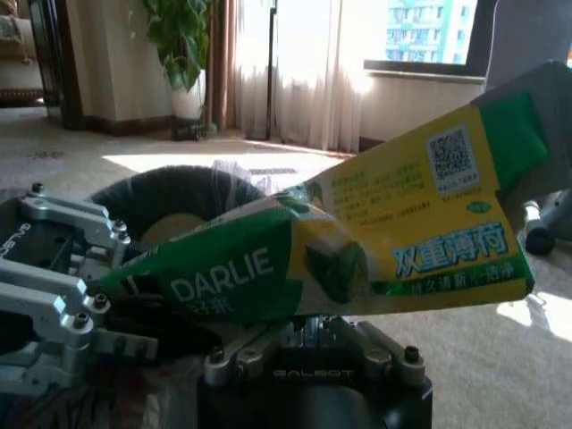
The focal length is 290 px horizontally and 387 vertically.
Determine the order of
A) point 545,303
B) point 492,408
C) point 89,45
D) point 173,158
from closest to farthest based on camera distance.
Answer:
point 492,408 → point 545,303 → point 173,158 → point 89,45

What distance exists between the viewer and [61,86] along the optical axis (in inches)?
97.93

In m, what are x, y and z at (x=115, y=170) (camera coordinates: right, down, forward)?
(-1.033, -0.220, 1.714)

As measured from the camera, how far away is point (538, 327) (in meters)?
0.80

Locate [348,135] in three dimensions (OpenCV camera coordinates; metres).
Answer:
(0.491, -0.531, 2.445)

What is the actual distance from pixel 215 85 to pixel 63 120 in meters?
1.36

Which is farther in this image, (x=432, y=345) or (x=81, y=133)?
(x=81, y=133)

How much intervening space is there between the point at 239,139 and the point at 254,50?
757mm

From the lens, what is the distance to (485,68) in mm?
2064

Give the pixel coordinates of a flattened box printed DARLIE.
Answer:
(393,242)

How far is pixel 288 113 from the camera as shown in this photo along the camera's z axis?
2.71 meters

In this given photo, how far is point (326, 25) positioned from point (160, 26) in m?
1.27

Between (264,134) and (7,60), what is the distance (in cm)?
304.9

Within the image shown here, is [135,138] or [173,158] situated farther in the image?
[135,138]

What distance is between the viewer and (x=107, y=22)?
89.20 inches

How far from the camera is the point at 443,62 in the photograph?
7.422ft

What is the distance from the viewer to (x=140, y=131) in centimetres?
262.3

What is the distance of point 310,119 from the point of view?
254.4 centimetres
